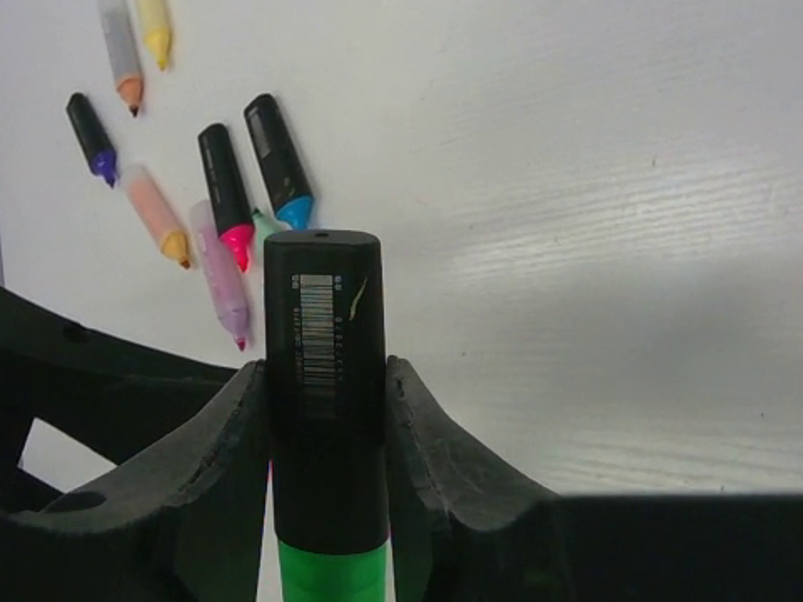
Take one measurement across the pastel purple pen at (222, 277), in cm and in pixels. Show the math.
True size ≈ 10.0 cm
Opposite edges: (198, 203), (245, 344)
Size in pixels = √((245 - 198)² + (344 - 203)²) = 149 px
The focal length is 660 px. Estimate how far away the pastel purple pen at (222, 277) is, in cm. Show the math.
Depth = focal length × true size / size in pixels = 660 × 10.0 / 149 = 44.3 cm
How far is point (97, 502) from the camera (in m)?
0.074
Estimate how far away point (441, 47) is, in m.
0.320
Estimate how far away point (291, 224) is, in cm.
38.0
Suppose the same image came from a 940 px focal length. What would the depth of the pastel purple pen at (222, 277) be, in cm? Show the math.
Depth = focal length × true size / size in pixels = 940 × 10.0 / 149 = 63.1 cm
